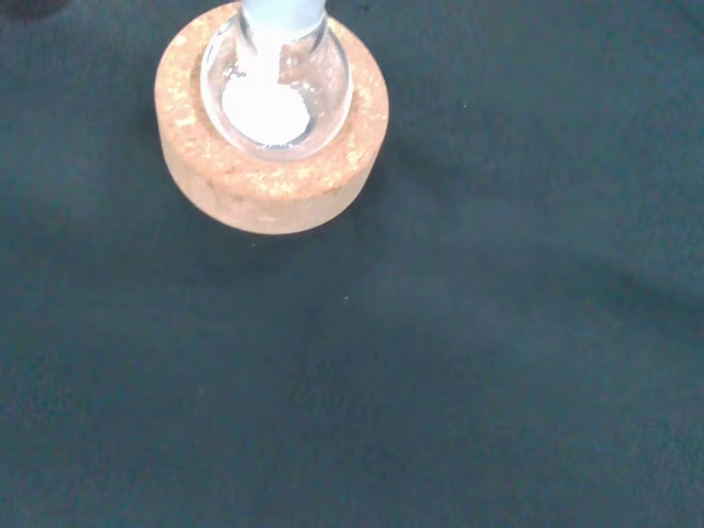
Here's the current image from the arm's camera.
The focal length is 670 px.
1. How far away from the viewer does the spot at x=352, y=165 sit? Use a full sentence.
Looking through the camera, the spot at x=352, y=165 is about 22.6 cm away.
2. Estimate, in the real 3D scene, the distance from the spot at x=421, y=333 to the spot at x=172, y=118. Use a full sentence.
The straight-line distance between the spot at x=421, y=333 and the spot at x=172, y=118 is 11.2 cm.
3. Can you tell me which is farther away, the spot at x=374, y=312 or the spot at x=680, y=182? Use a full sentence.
Of the spot at x=374, y=312 and the spot at x=680, y=182, the camera is farther from the spot at x=680, y=182.
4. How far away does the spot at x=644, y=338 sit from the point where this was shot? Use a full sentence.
The spot at x=644, y=338 lies at roughly 25.8 cm from the camera.
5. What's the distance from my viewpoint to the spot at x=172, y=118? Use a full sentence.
The spot at x=172, y=118 appears at a camera distance of 21.8 cm.
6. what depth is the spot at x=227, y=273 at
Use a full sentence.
The camera's distance to the spot at x=227, y=273 comes out to 23.3 cm.
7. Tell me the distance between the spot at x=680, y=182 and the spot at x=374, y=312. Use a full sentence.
In the real scene, the spot at x=680, y=182 and the spot at x=374, y=312 are separated by 14.9 cm, point to point.
